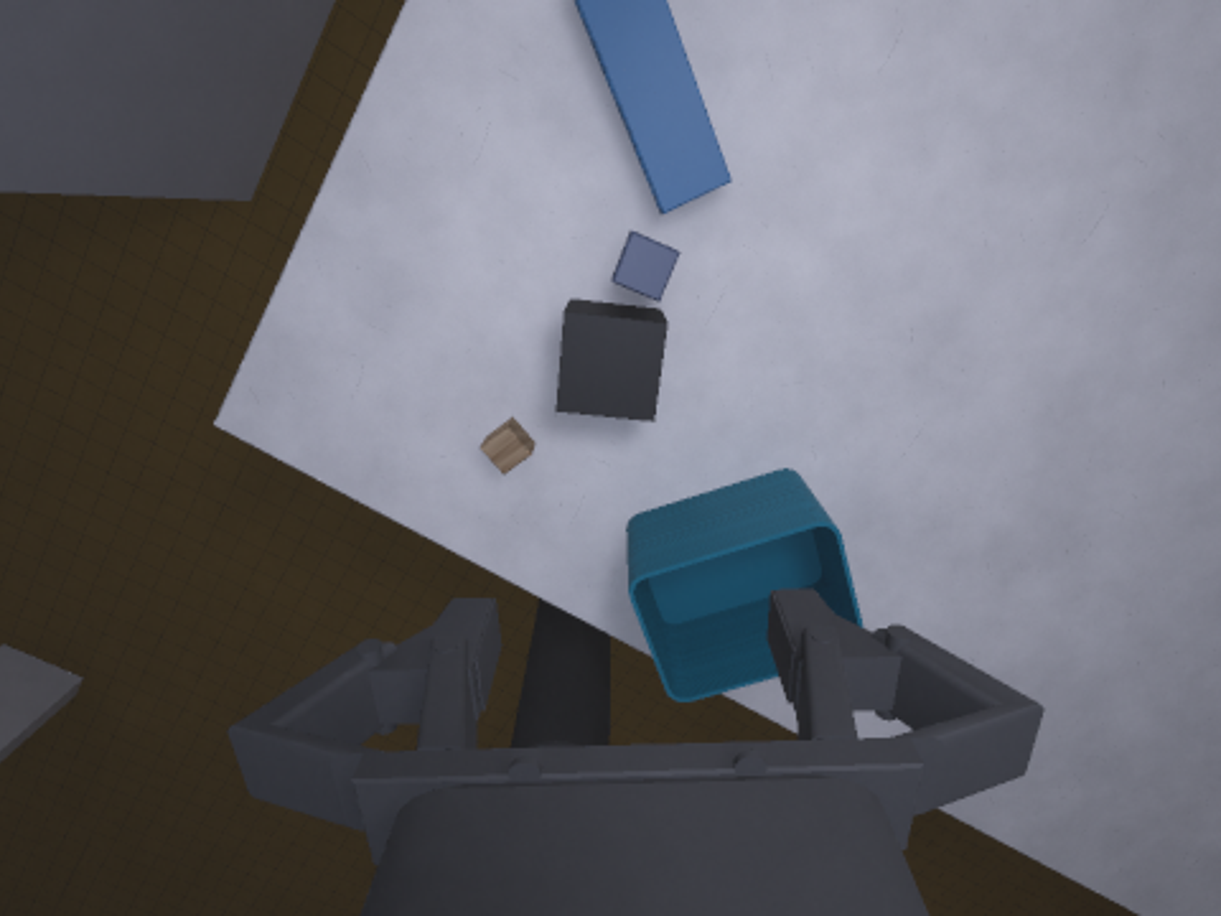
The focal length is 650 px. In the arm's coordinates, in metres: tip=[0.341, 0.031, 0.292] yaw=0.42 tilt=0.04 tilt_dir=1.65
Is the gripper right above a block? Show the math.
Block: pixel (611, 360)
Going straight down, the gripper lands at: (621, 369)
Offset right in the image ~ -0.005 m
Offset up in the image ~ 0.006 m
Image right, in the arm's axes = (cos(yaw), sin(yaw)) = (cos(0.42), sin(0.42)) = (0.913, 0.408)
Image up, in the arm's axes = (-sin(yaw), cos(yaw)) = (-0.408, 0.913)
Move = offset right * image right + offset up * image up = -0.005 * (0.913, 0.408) + 0.006 * (-0.408, 0.913) = (-0.007, 0.003) m
Target = tip + move = (0.341, 0.031) + (-0.007, 0.003) = (0.334, 0.034) m
Length of the move = sqrt((-0.007)**2 + 0.003**2) = 0.008 m
Lined up (within 0.02 m)? 0.008 < 0.02, so yes
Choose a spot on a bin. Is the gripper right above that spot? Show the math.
Bin: pixel (733, 586)
Going straight down, the gripper lands at: (621, 369)
Offset right in the image ~ 0.083 m
Offset up in the image ~ -0.189 m
Image right, in the arm's axes = (cos(yaw), sin(yaw)) = (cos(0.42), sin(0.42)) = (0.913, 0.408)
Image up, in the arm's axes = (-sin(yaw), cos(yaw)) = (-0.408, 0.913)
Move = offset right * image right + offset up * image up = 0.083 * (0.913, 0.408) + (-0.189) * (-0.408, 0.913) = (0.153, -0.139) m
Target = tip + move = (0.341, 0.031) + (0.153, -0.139) = (0.494, -0.108) m
Length of the move = sqrt(0.153**2 + (-0.139)**2) = 0.207 m
Lined up (within 0.02 m)? 0.207 >= 0.02, so no
